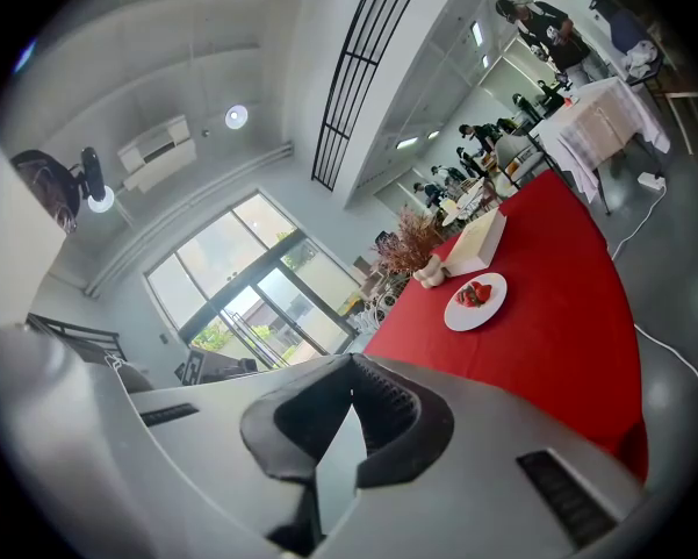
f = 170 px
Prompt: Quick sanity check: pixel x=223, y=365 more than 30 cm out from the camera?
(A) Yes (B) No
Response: (B)

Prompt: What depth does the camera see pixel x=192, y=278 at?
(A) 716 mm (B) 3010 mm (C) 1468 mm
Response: (B)

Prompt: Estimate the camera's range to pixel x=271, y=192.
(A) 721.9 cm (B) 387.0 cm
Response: (B)

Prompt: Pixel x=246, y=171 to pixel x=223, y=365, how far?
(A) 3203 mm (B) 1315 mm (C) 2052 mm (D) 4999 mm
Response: (D)

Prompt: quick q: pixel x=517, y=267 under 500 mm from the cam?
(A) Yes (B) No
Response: (A)

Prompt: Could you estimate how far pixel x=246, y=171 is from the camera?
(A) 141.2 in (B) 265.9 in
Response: (A)

